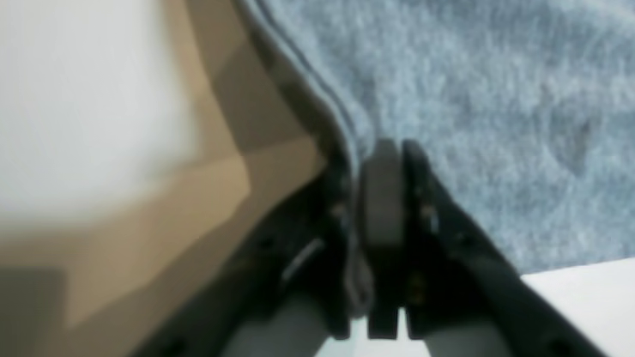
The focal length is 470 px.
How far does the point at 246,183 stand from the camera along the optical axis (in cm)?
11.8

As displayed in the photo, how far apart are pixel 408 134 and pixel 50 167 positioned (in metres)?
0.084

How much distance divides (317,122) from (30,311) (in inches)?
3.09

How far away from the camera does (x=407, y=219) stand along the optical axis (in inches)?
3.78

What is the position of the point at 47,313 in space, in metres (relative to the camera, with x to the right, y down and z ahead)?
(-0.061, 0.031, 0.113)

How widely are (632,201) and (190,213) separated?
0.424ft

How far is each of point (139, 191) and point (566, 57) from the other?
4.75 inches

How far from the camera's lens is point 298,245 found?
0.085 metres

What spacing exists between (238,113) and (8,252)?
2.32 inches

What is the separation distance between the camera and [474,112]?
0.125 meters

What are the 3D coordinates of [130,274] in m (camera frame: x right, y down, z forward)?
(-0.043, 0.023, 0.114)

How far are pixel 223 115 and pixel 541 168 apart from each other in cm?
8.7

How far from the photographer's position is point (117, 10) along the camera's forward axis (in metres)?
0.110

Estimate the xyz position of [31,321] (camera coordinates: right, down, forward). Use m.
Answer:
(-0.064, 0.033, 0.112)

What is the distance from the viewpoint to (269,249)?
3.38 inches

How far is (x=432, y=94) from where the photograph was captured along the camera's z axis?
0.123 metres

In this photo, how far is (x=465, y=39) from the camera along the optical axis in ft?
0.408

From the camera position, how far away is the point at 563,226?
0.430ft
